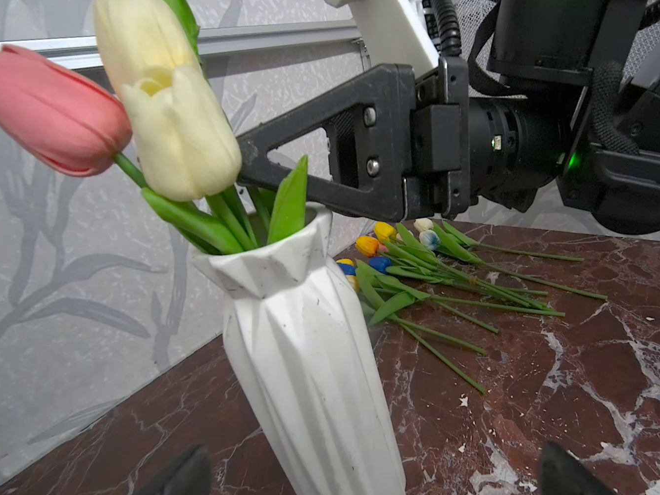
Moving the yellow tulip at <188, 150> only sideways to close the gap with the white faceted vase, does it go left or right?
right
Working up from the photo's lower edge, would the yellow tulip at <188, 150> be met sooner than the white faceted vase?
no
Along the camera's left-right direction, which way would the white faceted vase have to move to get farther from the pink artificial tulip at <66, 121>: left or right?
right
If the photo were rotated 90 degrees clockwise, which would be further left: the white faceted vase or the yellow tulip at <188, 150>?
the white faceted vase
To increase the gap between the yellow tulip at <188, 150> and the pink artificial tulip at <66, 121> by moving only the yellow tulip at <188, 150>, do I sweep it left or right in the image?
right
